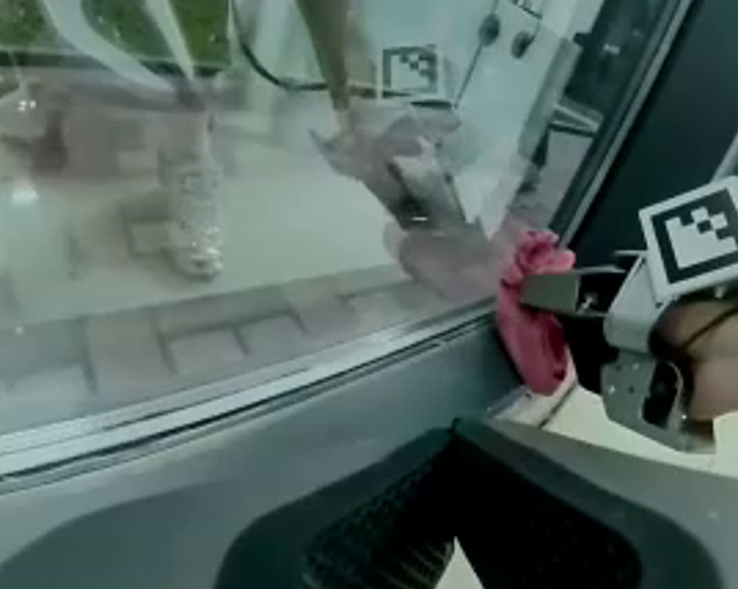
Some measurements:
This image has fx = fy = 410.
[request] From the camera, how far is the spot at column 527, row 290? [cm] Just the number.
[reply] 30.8
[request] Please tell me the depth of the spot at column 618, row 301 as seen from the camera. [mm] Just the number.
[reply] 219
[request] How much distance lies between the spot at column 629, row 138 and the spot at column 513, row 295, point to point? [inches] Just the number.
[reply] 8.6
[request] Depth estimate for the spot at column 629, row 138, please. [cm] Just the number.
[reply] 34.7
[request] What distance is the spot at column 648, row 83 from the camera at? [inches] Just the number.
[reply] 12.2
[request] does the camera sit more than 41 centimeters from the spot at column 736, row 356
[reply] nope
